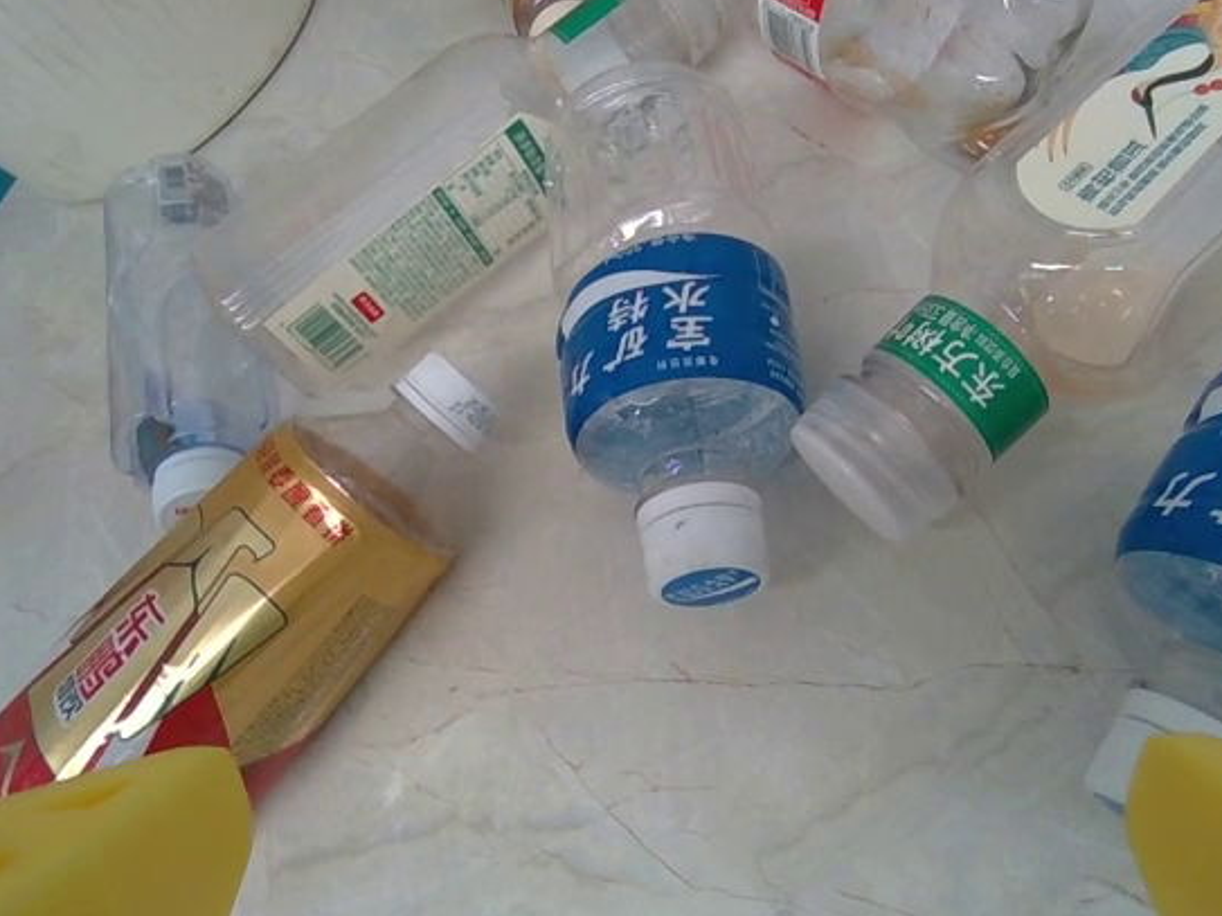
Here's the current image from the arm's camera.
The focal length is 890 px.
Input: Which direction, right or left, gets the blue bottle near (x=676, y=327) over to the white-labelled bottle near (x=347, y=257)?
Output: Left
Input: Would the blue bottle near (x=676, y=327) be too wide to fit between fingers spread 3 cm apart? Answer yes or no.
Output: Yes
